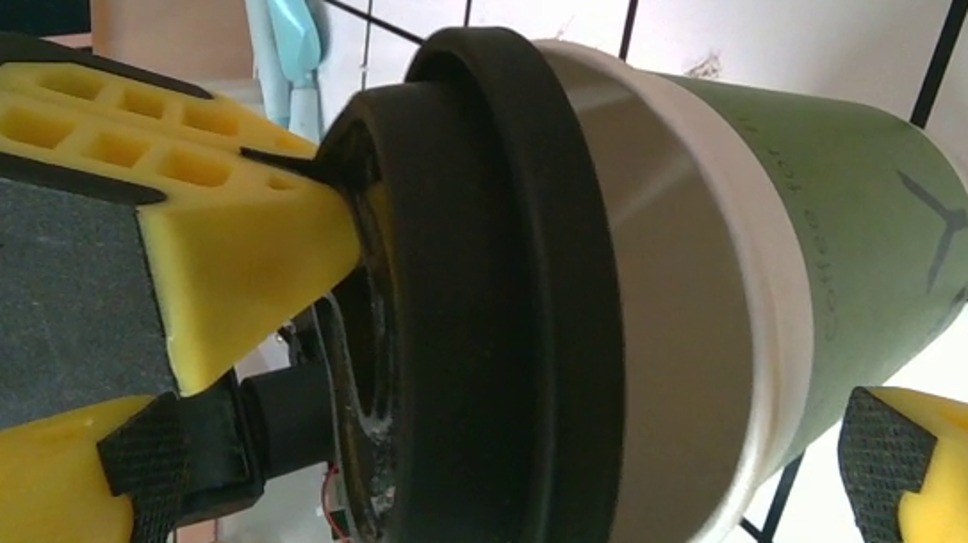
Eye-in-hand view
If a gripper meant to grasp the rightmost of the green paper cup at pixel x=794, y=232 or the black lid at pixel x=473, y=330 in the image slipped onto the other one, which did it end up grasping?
the black lid
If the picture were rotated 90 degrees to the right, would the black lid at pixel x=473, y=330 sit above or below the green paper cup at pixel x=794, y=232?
above
